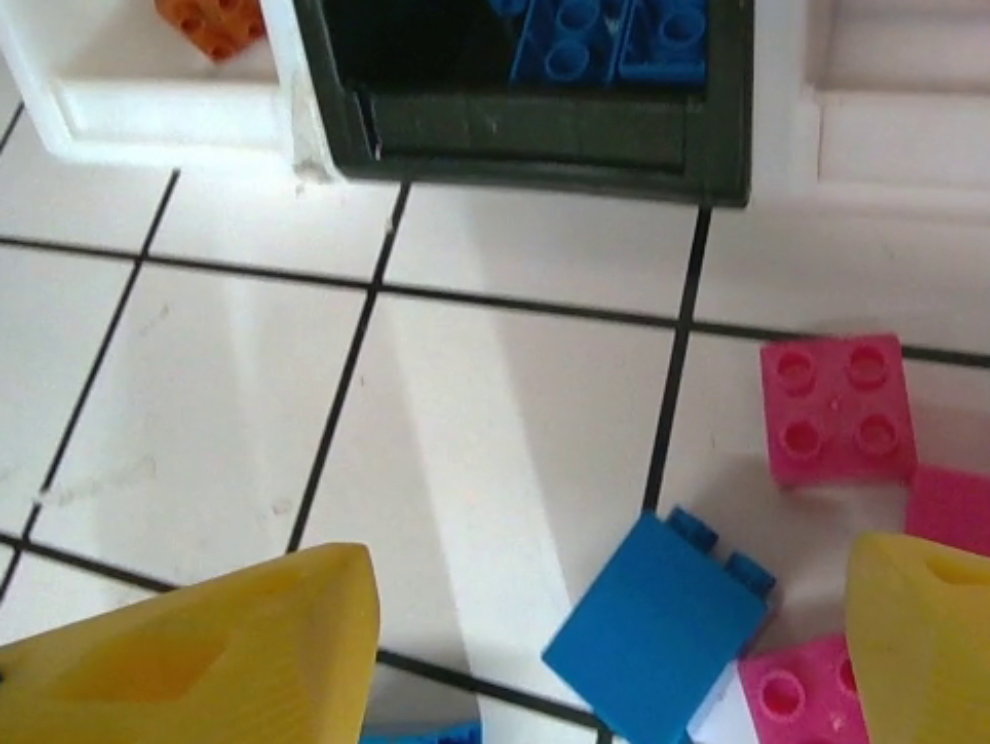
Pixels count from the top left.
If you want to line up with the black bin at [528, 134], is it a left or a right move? left
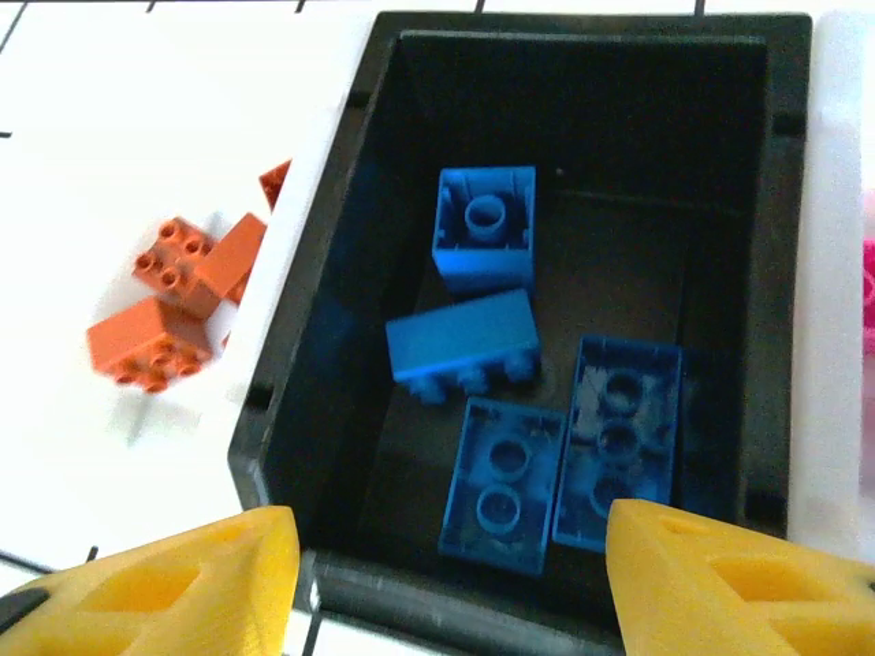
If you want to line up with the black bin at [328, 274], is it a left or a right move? left
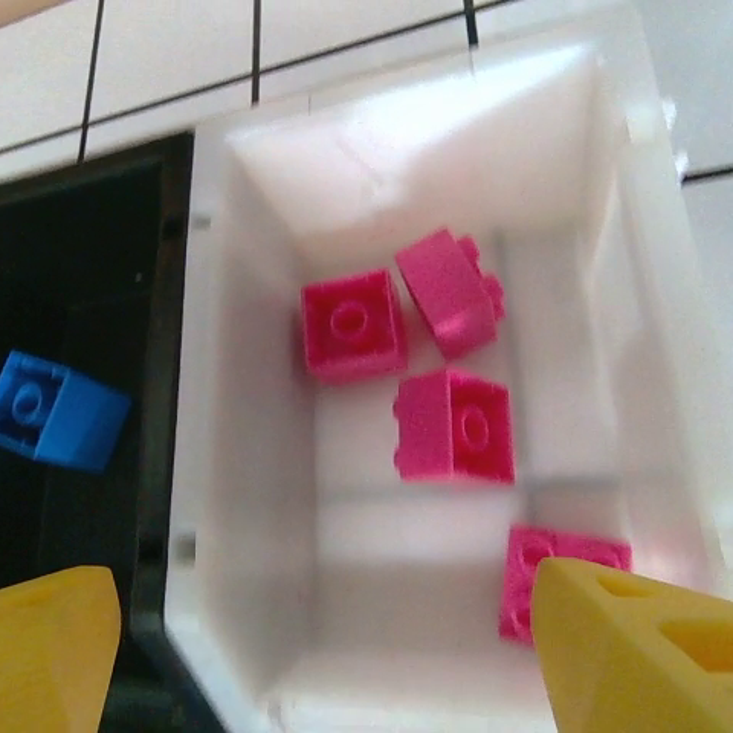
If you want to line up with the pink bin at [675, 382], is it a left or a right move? right
